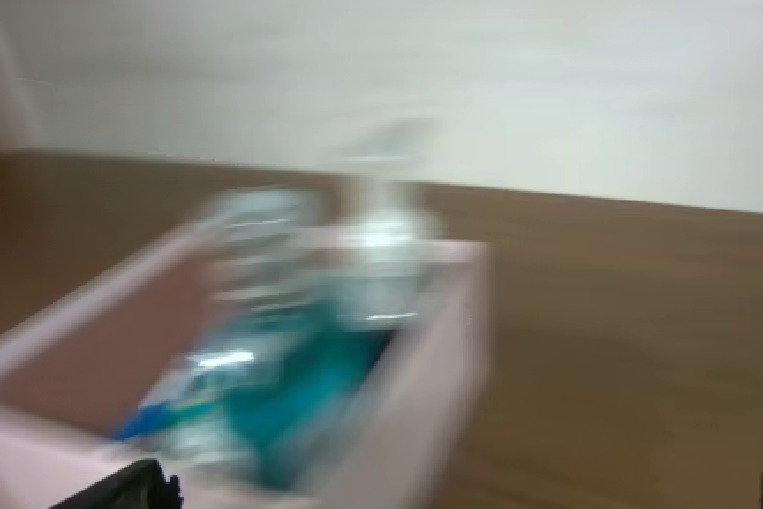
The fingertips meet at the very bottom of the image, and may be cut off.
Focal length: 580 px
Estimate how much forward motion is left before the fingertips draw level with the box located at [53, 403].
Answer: Approximately 0.173 m
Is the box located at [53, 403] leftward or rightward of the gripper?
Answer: Left
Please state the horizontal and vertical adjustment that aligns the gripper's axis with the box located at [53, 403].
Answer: Left by 0.207 m, down by 0.112 m
